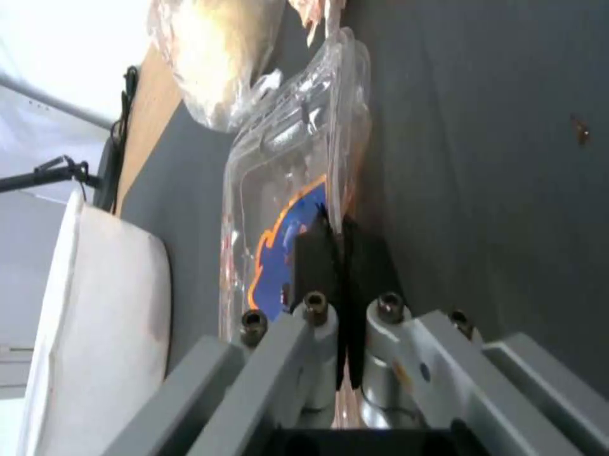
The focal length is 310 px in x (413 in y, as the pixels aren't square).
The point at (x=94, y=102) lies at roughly 791 millimeters from the camera.
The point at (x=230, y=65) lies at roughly 211 millimeters from the camera.
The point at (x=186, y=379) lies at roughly 69 millimeters from the camera.
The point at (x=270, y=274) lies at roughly 149 millimeters from the camera.
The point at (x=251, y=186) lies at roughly 174 millimeters from the camera.
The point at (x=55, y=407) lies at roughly 217 millimeters from the camera.
